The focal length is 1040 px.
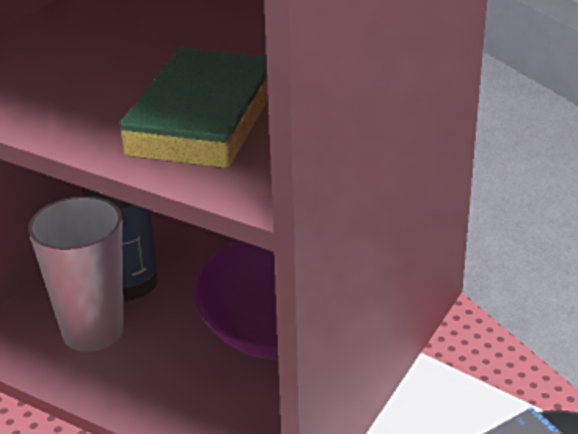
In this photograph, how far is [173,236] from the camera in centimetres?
100.4

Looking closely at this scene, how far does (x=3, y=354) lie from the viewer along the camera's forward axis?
878mm

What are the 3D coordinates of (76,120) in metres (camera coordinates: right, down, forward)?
(-0.144, -0.066, 0.711)

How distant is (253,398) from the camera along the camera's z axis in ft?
2.717

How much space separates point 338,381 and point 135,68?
0.272 meters

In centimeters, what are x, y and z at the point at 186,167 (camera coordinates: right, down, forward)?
(-6.5, -3.1, 66.0)

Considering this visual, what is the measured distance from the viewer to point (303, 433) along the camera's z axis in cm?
69.4

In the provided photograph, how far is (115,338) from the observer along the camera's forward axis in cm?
88.4

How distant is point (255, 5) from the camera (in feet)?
2.821

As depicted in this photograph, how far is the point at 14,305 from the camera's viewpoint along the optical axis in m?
0.928

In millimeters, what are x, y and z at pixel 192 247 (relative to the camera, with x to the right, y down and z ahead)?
(-91, 29, 989)

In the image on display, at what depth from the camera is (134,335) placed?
0.892m

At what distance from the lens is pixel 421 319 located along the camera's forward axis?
33.79 inches
